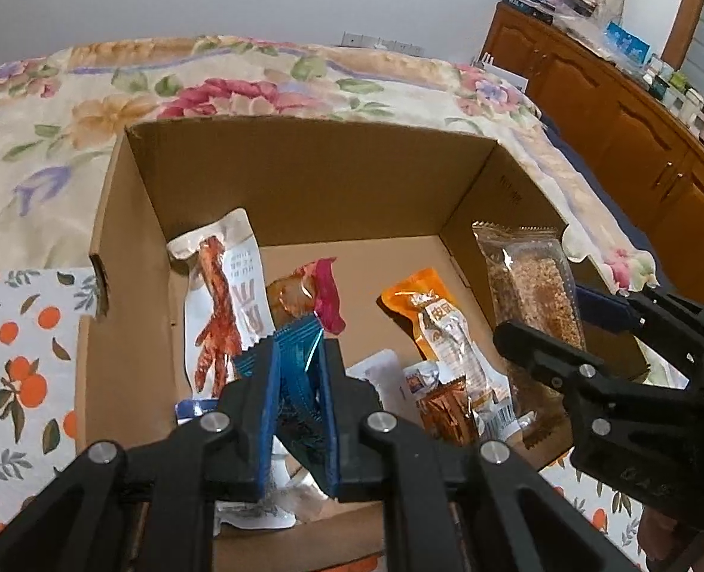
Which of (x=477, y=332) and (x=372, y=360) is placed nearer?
(x=372, y=360)

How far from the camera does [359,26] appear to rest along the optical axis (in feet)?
4.396

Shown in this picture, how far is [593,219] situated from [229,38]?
81.8 centimetres

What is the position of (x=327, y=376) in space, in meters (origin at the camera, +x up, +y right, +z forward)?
(-0.026, -0.006, 0.103)

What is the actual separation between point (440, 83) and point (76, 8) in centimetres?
138.6

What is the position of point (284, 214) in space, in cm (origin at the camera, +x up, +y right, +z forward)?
(5.8, -5.4, 29.1)

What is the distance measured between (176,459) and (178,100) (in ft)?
1.873

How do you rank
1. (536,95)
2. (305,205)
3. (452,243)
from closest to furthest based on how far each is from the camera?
1. (305,205)
2. (452,243)
3. (536,95)

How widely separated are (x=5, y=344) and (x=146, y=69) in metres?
0.561

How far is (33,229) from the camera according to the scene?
27.4cm

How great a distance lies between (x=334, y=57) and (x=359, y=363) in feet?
2.206

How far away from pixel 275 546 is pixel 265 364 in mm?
105

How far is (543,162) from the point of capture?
67.5 cm

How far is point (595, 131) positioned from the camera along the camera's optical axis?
111.8 cm

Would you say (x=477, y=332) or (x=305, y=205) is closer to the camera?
(x=305, y=205)

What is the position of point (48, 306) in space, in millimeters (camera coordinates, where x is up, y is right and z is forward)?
(-22, -238, 218)

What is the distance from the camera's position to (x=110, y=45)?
1.638 ft

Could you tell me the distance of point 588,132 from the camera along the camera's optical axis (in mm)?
1148

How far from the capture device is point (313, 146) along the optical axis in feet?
0.814

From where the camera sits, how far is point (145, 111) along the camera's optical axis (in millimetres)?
439

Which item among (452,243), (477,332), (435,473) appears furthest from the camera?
(452,243)

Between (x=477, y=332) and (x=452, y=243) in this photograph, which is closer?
(x=477, y=332)

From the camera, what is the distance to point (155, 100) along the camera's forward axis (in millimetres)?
464
